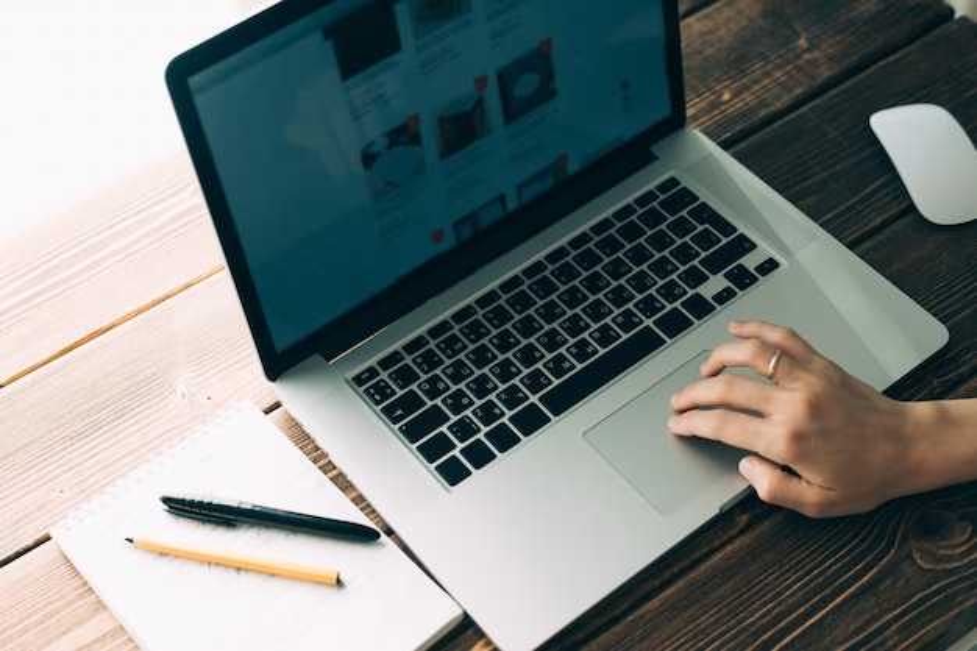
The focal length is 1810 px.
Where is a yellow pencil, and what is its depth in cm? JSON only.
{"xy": [242, 561], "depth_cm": 111.7}
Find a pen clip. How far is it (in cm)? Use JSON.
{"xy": [200, 515], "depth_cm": 114.1}
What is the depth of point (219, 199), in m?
1.099
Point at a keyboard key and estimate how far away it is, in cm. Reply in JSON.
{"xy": [601, 370], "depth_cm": 118.6}
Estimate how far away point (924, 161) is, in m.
1.299
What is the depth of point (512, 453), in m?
1.153
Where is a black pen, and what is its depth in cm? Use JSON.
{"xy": [264, 517], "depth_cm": 113.3}
